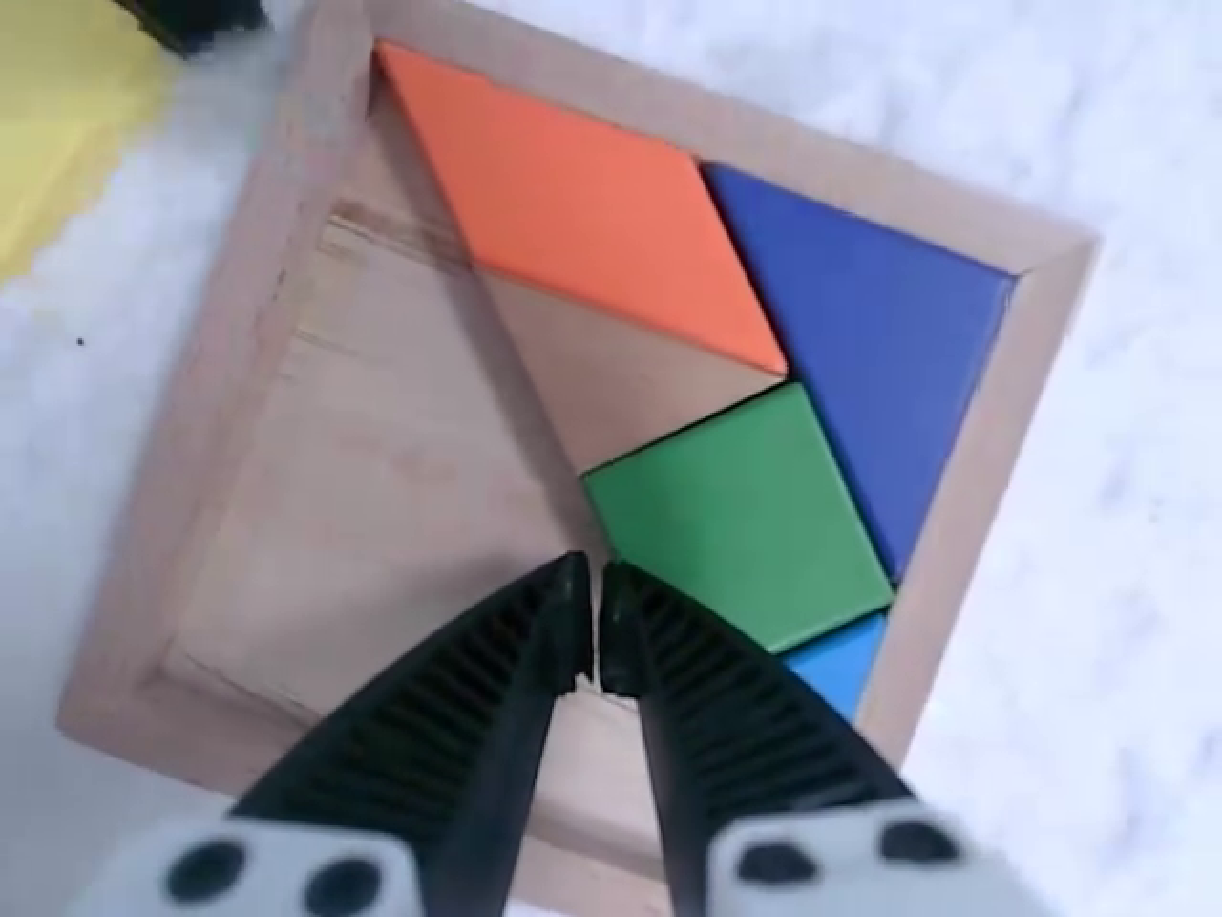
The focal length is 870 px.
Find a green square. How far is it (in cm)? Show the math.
Position in the image: (745, 505)
Edges: (690, 426), (788, 648)
Span in pixels = √((788 - 690)² + (648 - 426)²) = 243 px
Actual span ≈ 3.5 cm
Distance = focal length × actual span / span in pixels = 870 × 3.5 / 243 = 12.5 cm
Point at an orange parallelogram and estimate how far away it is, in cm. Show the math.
Position in the image: (575, 201)
Edges: (552, 291), (613, 126)
Span in pixels = √((613 - 552)² + (291 - 126)²) = 176 px
Actual span ≈ 2.5 cm
Distance = focal length × actual span / span in pixels = 870 × 2.5 / 176 = 12.4 cm
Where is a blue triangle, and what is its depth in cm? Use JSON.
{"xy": [869, 325], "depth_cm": 12.6}
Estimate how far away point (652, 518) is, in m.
0.128
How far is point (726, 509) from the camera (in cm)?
12.7
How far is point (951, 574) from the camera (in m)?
0.128
